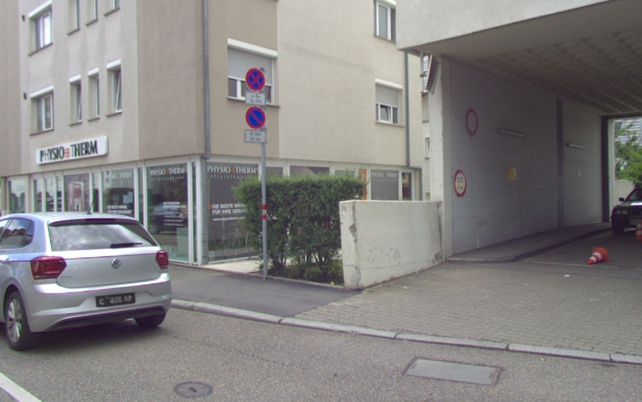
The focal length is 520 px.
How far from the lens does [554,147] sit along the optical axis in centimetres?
1519

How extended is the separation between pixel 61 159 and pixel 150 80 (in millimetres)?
5290

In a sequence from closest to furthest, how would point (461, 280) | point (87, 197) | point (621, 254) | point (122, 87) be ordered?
point (461, 280) → point (621, 254) → point (122, 87) → point (87, 197)

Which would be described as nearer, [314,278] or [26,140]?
[314,278]

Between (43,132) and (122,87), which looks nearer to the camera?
(122,87)

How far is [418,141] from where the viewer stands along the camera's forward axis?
62.3 feet

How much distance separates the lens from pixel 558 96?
1518 cm

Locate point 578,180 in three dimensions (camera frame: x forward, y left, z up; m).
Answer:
(16.88, -8.19, 0.63)

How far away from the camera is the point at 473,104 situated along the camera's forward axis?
11258 mm

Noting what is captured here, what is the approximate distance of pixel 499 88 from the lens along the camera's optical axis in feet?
40.3

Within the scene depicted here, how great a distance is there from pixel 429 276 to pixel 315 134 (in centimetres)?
664

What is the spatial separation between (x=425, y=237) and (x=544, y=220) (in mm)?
6308

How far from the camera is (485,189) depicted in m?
11.7

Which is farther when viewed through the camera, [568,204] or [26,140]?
[26,140]

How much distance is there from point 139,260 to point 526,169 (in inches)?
437

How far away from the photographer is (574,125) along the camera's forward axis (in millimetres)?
16623

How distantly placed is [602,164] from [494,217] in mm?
9523

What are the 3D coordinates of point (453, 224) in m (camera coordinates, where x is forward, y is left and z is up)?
(10.51, -2.63, -0.46)

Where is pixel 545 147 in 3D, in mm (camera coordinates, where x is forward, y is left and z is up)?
(14612, -6194, 1442)

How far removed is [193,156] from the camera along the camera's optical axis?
12.1 meters

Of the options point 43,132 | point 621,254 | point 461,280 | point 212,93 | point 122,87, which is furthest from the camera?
point 43,132

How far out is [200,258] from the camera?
223 inches

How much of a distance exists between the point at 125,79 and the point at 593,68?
1152 cm
